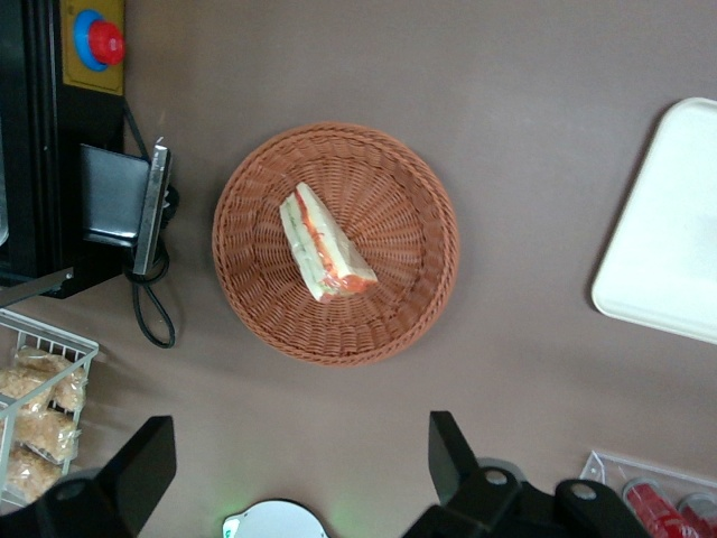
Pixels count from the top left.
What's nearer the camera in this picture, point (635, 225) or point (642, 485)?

Point (635, 225).

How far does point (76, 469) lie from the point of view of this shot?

71.0 cm.

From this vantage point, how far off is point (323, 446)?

65.7 cm.

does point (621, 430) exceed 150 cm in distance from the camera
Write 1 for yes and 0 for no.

0

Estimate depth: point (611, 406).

59.7 cm.

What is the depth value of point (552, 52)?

48.7 cm.

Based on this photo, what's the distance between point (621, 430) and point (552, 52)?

50.8 cm.

